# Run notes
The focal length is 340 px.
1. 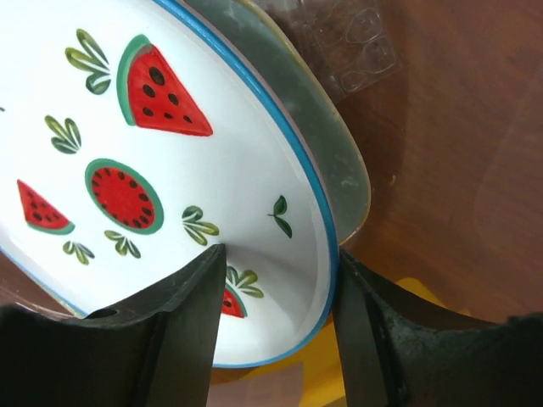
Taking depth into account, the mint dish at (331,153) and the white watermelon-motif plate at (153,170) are 8 cm apart.
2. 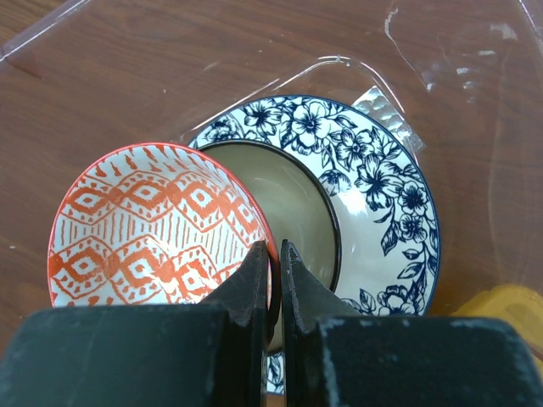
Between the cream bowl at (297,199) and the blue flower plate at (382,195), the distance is 8 cm.
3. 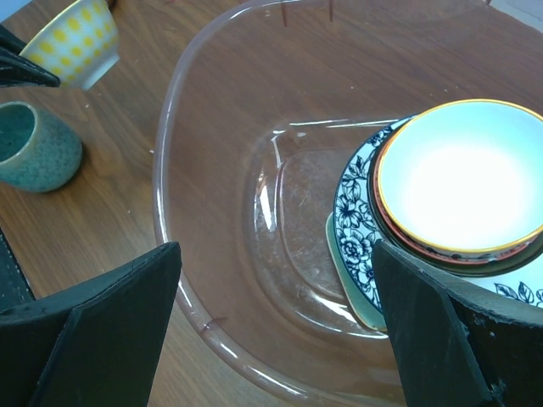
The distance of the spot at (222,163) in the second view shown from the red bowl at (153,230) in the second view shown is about 6 cm.
